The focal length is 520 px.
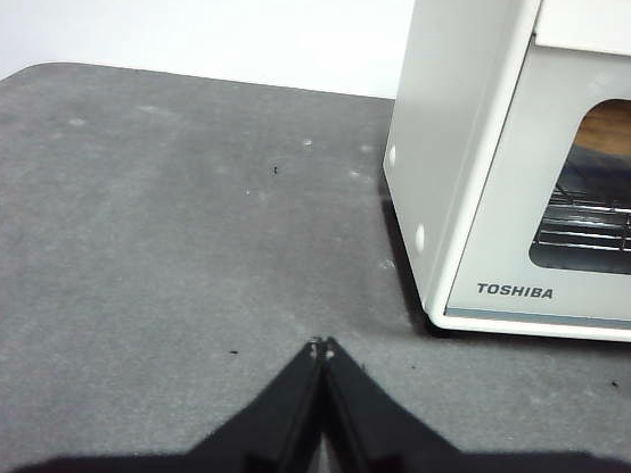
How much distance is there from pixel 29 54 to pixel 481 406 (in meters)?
0.720

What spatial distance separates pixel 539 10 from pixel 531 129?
1.85 inches

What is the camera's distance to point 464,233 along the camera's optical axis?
24.9 cm

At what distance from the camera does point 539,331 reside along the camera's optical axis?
0.929 ft

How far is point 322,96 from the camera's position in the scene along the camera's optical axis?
70.0cm

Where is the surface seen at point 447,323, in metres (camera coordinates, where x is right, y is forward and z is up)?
(0.071, 0.279, -0.047)

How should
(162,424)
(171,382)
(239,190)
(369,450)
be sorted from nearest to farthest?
(369,450) < (162,424) < (171,382) < (239,190)

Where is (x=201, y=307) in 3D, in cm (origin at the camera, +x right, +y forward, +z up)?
(-6.9, 31.2, -4.3)

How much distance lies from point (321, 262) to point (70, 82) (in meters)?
0.457

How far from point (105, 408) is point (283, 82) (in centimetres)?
55.9

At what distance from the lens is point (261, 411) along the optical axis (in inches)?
3.59

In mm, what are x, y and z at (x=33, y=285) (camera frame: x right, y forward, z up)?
(-169, 314, -30)

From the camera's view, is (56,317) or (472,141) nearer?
(472,141)

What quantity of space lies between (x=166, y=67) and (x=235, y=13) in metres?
0.119

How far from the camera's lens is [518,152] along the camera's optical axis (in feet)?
0.742

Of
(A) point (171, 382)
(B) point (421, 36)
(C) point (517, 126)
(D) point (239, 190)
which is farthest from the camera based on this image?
(D) point (239, 190)

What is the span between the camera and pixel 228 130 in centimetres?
56.1

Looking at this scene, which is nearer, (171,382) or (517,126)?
(517,126)

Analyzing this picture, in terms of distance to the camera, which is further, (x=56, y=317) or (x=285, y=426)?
(x=56, y=317)

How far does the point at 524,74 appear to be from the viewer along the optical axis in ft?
0.680

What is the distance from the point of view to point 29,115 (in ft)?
1.765

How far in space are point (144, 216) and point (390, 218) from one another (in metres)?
0.195

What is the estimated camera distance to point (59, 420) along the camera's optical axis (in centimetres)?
23.8
